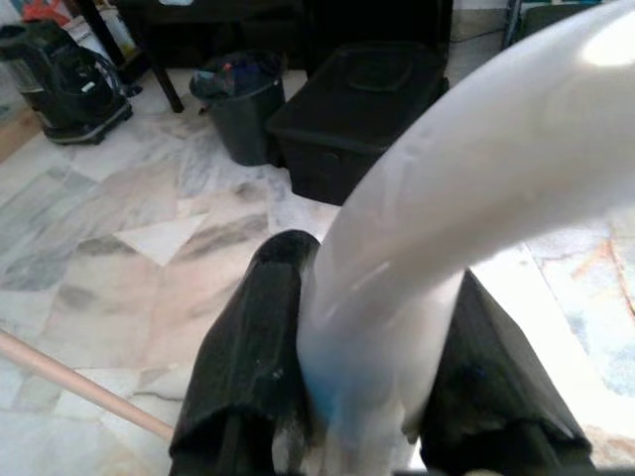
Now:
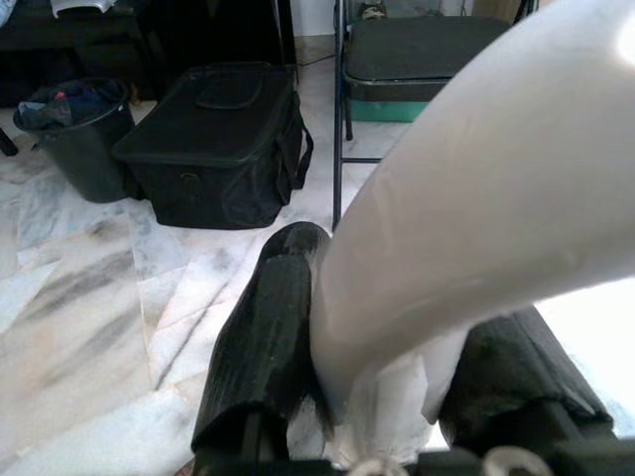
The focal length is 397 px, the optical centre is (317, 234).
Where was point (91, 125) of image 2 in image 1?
[251, 97]
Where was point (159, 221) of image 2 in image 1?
[293, 191]
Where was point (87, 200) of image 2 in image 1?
[235, 162]
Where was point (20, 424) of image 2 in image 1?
[171, 344]
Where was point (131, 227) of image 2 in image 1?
[269, 192]
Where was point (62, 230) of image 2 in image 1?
[212, 186]
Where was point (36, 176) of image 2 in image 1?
[196, 133]
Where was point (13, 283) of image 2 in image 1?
[172, 226]
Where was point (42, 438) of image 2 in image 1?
[185, 360]
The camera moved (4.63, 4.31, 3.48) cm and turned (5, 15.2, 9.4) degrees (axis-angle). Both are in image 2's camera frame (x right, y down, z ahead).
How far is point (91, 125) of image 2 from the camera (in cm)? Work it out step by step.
Match in image 1: (251, 97)
Lens distortion: small
Corrected for the turn = (251, 97) rotated by (-5, -15.2, -9.4) degrees = (118, 146)
Parallax in x = 118 - 91 = 27 px
Pixels from centre = 118 - 317 = -199 px
Depth = (focal length × move right - pixels from centre × move ahead) / parallax = (397 × 4.63 - (-199) × 3.48) / 27 = (1838.11 - (-692.52)) / 27 = 2530.63 / 27 = 93.7 cm
